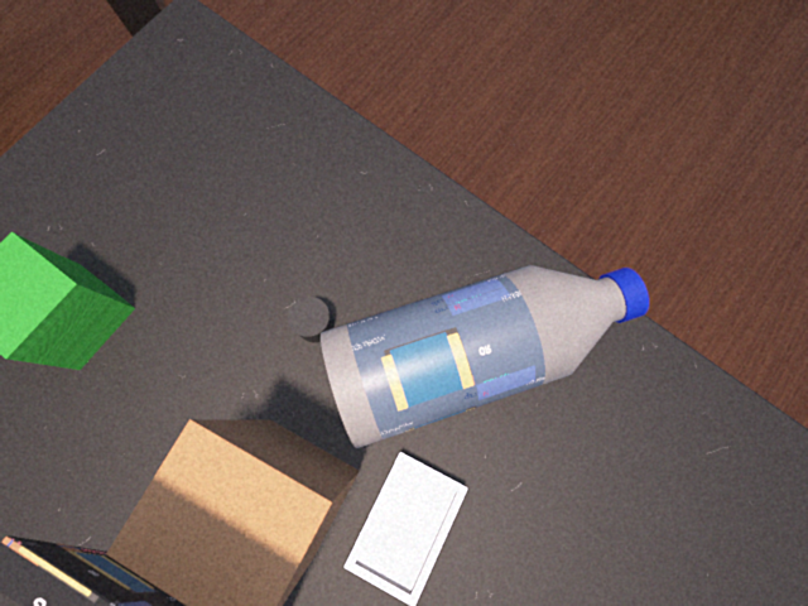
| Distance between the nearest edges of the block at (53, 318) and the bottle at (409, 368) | 132 millimetres |
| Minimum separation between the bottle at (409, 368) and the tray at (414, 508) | 16 millimetres |
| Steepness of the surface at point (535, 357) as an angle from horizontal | 35° |
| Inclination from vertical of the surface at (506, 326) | 90° |
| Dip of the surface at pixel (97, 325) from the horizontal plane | 90° |
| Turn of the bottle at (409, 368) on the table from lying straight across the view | 18° |
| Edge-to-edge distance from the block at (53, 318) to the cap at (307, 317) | 107 millimetres |
